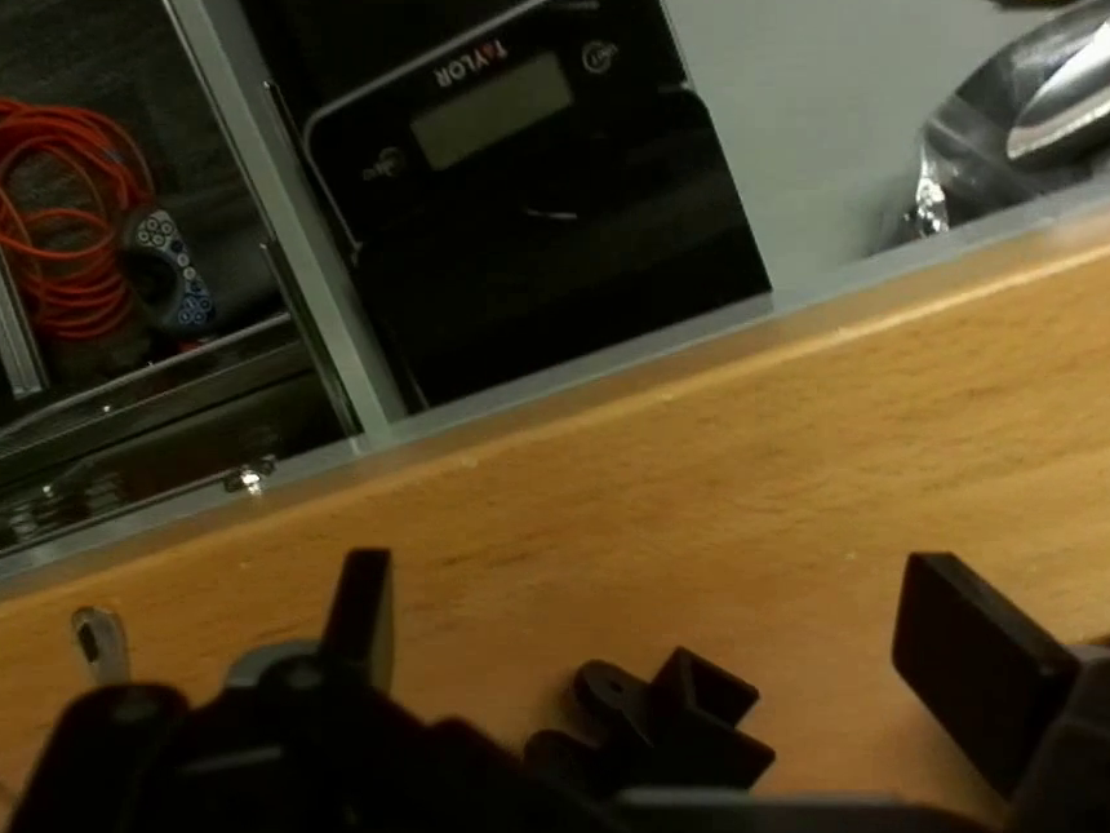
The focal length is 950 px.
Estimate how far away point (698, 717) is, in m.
0.281
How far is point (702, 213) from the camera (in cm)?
37.6
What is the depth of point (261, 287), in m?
1.240
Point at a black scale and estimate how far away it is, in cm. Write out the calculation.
Location: (514, 155)
Edges: (322, 203), (684, 73)
Span in pixels = √((684 - 322)² + (203 - 73)²) = 385 px
Physical span ≈ 15.1 cm
Depth = focal length · physical span / span in pixels = 950 · 15.1 / 385 = 37.3 cm
